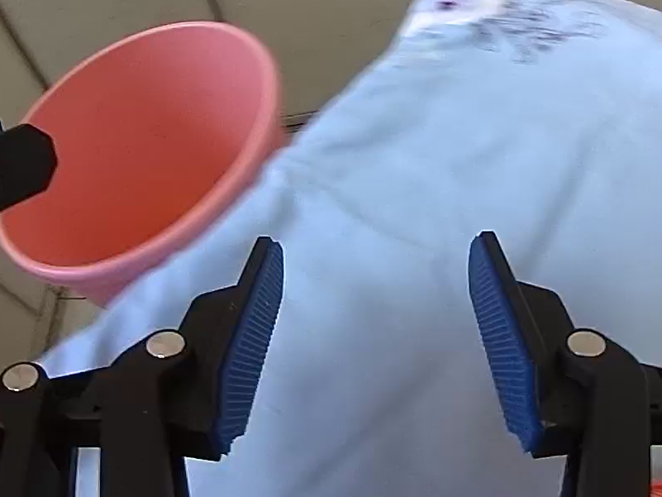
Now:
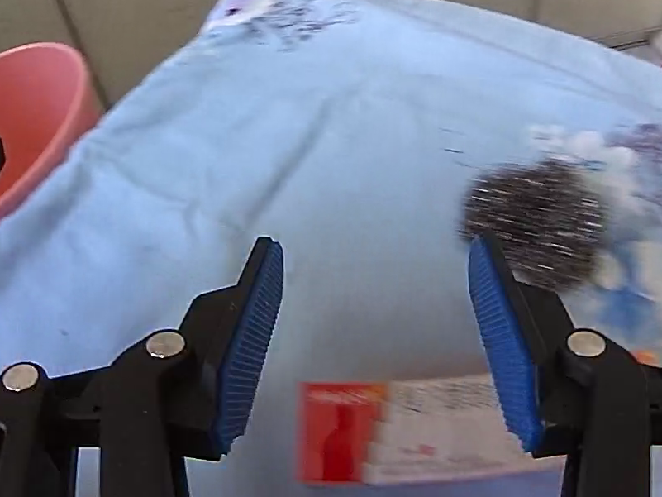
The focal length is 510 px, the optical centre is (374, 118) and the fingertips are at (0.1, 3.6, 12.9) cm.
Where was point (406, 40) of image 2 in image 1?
[657, 65]
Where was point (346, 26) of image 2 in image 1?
[591, 40]
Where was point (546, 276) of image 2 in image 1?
out of view
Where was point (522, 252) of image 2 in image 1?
out of view
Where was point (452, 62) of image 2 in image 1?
out of view
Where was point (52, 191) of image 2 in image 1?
[246, 222]
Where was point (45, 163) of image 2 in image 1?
[234, 184]
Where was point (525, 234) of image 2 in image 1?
out of view
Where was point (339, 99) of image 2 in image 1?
[597, 132]
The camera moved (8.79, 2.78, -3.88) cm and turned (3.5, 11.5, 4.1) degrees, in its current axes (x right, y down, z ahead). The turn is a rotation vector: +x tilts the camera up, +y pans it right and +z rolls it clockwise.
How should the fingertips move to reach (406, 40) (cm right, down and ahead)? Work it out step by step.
Same point in image 1: (657, 65)
Lens distortion: too large to triangulate
Depth ≈ 33.5 cm
Right of the camera = (x - centre x) * depth / focal length = (406 - 374) * 33.5 / 510 = 2.1 cm
Down from the camera = (y - centre y) * depth / focal length = (40 - 118) * 33.5 / 510 = -5.1 cm
From the fingertips = (right, down, depth) - fingertips = (2.1, -5.1, 33.5) - (0.1, 3.6, 12.9) = (2.0, -8.7, 20.6) cm
Between the fingers? no
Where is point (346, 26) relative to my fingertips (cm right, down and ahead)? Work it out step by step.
Same point in image 1: (591, 40)
Lens distortion: too large to triangulate
Depth ≈ 35.0 cm
Right of the camera = (x - centre x) * depth / focal length = (346 - 374) * 35.0 / 510 = -1.9 cm
Down from the camera = (y - centre y) * depth / focal length = (26 - 118) * 35.0 / 510 = -6.3 cm
From the fingertips = (right, down, depth) - fingertips = (-1.9, -6.3, 35.0) - (0.1, 3.6, 12.9) = (-2.0, -9.9, 22.1) cm
Between the fingers? no
